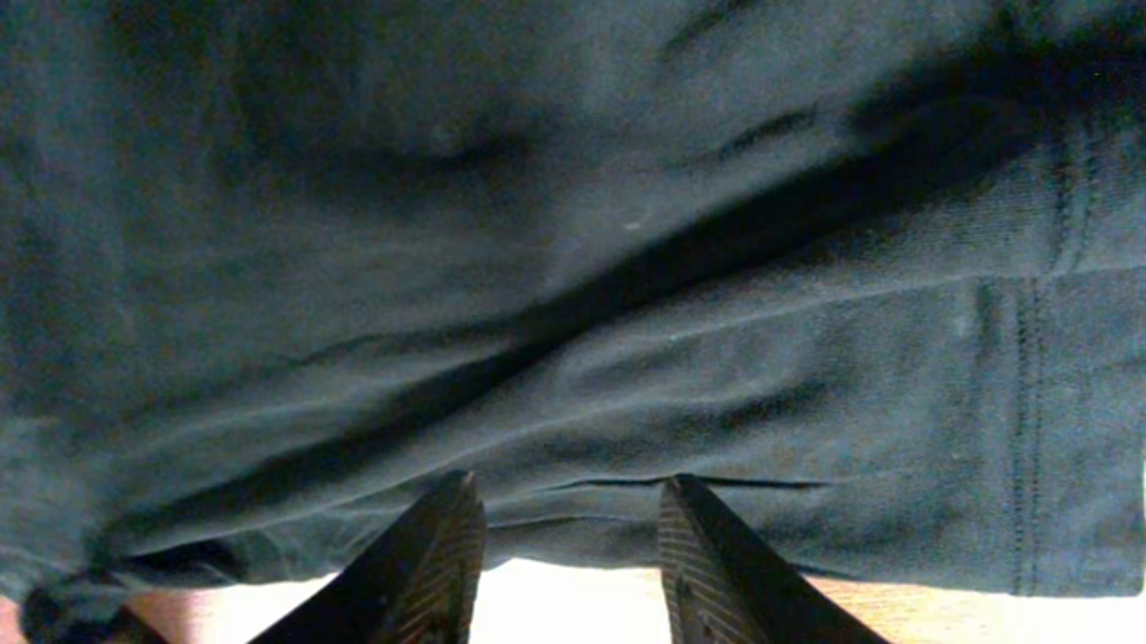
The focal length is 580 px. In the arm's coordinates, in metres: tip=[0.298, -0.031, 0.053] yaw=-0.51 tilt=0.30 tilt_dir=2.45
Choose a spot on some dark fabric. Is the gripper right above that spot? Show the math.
Dark fabric: pixel (579, 247)
Going straight down, the gripper lands at: (642, 363)
Error right in the picture ≈ -0.017 m
Error up in the picture ≈ 0.031 m
Picture right, in the arm's axes = (cos(yaw), sin(yaw)) = (cos(-0.51), sin(-0.51)) = (0.873, -0.488)
Picture up, in the arm's axes = (-sin(yaw), cos(yaw)) = (0.488, 0.873)
Move = error right * picture right + error up * picture up = -0.017 * (0.873, -0.488) + 0.031 * (0.488, 0.873) = (0.000, 0.035) m
New position = tip + move = (0.298, -0.031) + (0.000, 0.035) = (0.298, 0.004) m
Length of the move = sqrt(0.000^2 + 0.035^2) = 0.035 m
Lined up (within 0.02 m)? 0.035 >= 0.02, so no
